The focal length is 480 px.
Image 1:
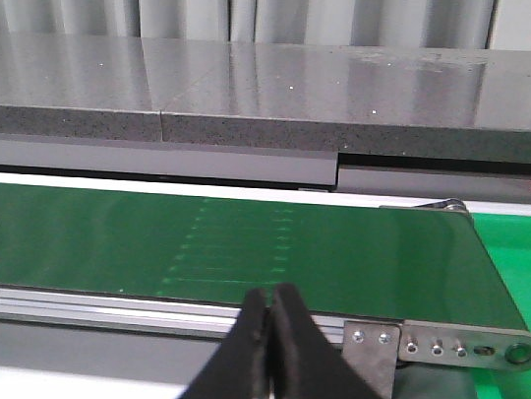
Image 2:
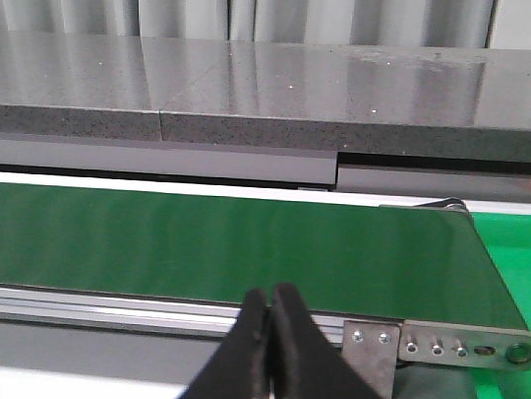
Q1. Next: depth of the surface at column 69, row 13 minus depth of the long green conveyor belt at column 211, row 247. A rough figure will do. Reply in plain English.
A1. The surface at column 69, row 13 is farther from the camera than the long green conveyor belt at column 211, row 247 by 85 centimetres.

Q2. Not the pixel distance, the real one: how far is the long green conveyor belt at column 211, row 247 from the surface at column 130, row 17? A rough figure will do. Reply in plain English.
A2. Going straight from the long green conveyor belt at column 211, row 247 to the surface at column 130, row 17 covers 103 centimetres.

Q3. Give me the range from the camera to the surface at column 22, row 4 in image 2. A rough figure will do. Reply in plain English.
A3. In camera coordinates, the surface at column 22, row 4 in image 2 has a depth of 123 centimetres.

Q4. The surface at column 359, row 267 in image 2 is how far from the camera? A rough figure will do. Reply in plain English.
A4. The camera's distance to the surface at column 359, row 267 in image 2 comes out to 35 centimetres.

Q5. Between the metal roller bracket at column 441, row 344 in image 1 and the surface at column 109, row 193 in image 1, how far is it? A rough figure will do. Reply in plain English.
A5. As the crow flies, the surface at column 109, row 193 in image 1 to the metal roller bracket at column 441, row 344 in image 1 is 31 centimetres.

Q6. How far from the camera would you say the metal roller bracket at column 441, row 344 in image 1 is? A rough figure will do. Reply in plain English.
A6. The z-distance from the camera to the metal roller bracket at column 441, row 344 in image 1 is 29 centimetres.

